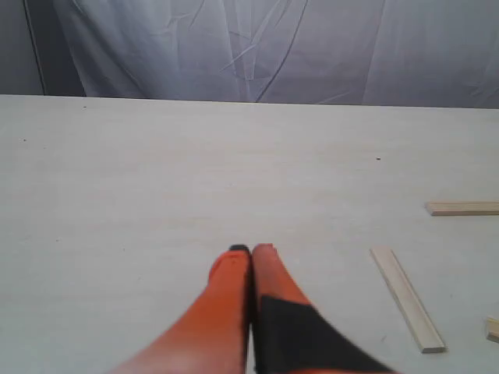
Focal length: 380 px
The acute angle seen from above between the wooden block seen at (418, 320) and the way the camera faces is 9 degrees.
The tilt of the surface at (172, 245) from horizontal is 0 degrees.
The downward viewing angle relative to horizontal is 35 degrees.
